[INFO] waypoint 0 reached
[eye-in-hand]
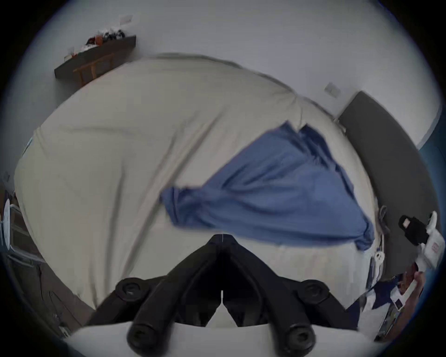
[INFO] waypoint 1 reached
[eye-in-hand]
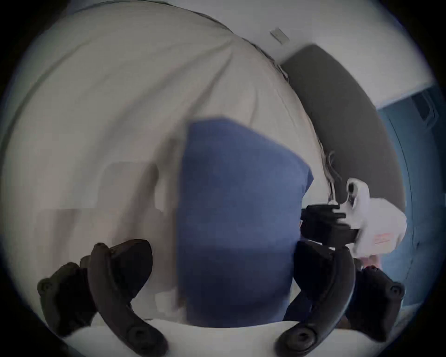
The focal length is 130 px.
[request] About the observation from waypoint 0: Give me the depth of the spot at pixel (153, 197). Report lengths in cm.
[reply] 20 cm
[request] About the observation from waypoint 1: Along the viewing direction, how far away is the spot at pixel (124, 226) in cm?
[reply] 8 cm
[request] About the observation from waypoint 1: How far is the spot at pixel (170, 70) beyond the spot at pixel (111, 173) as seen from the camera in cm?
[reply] 6 cm
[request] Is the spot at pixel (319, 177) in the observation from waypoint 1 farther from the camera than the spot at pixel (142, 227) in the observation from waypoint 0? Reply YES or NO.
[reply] YES
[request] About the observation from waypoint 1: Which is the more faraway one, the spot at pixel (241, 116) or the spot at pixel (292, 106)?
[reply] The spot at pixel (292, 106)
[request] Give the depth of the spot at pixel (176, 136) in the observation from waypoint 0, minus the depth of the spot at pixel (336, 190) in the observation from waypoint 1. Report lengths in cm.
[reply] -32 cm
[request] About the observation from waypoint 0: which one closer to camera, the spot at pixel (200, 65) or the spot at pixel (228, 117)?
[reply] The spot at pixel (228, 117)
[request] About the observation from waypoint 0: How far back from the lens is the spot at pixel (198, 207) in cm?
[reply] 21 cm
